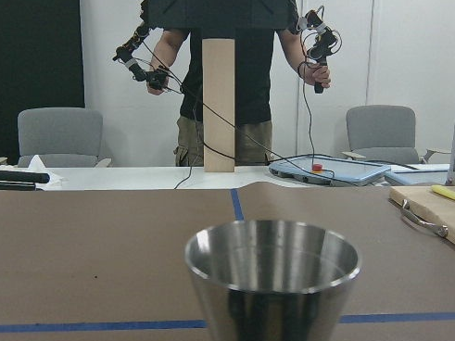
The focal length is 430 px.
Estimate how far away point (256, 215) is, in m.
0.58
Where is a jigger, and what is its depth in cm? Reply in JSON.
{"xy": [286, 313], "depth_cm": 17.2}
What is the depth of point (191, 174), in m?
1.29
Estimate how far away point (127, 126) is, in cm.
255.9
